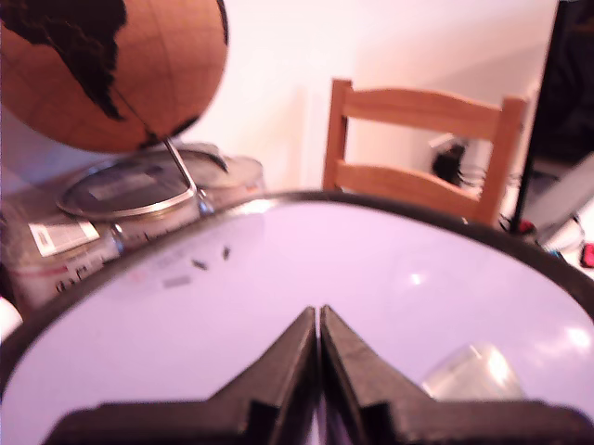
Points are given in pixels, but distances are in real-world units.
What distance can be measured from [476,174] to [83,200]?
3.447 ft

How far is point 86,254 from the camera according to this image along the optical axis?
0.394m

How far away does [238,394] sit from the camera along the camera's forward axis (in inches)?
3.21

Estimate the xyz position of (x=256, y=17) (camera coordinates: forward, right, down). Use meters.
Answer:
(0.663, -0.067, -0.321)

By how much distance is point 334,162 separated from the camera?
2.549ft

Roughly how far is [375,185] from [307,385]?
2.156 feet

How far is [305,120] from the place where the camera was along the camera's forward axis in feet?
2.667

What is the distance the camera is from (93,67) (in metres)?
0.345

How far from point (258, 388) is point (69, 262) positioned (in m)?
0.361

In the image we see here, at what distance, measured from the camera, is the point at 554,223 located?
3.579ft

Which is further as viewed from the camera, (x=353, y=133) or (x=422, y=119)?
(x=353, y=133)

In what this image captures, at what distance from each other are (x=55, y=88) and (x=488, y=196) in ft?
1.745

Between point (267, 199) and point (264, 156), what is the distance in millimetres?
552

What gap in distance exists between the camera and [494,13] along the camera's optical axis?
110.4 cm

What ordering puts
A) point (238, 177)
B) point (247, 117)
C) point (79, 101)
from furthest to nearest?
point (247, 117), point (238, 177), point (79, 101)

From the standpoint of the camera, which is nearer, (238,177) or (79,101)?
(79,101)

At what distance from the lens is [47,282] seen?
380 millimetres

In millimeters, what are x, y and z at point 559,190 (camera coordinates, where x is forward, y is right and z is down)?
(1248, 766, -91)

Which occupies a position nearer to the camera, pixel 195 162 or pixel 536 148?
pixel 195 162

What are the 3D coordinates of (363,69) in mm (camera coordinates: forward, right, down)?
(867, 131, -312)

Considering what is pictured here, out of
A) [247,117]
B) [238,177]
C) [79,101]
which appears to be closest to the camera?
[79,101]

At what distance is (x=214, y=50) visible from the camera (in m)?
0.408

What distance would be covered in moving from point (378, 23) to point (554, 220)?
0.694 metres
